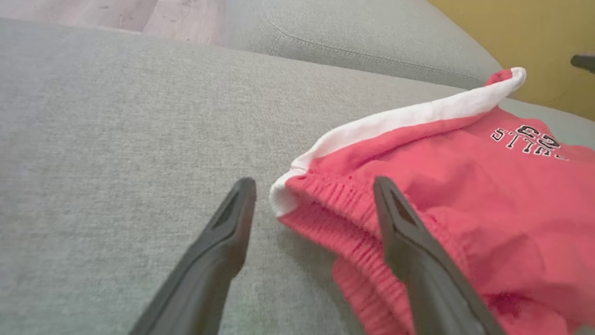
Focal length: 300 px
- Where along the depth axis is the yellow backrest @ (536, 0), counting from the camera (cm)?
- Approximately 60.9 cm.
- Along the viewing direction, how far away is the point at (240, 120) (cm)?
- Approximately 18.9 cm.
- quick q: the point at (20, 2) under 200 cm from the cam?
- Yep.
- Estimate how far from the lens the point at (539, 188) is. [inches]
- Approximately 7.0 in.
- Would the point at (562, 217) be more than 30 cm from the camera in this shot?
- Nope.
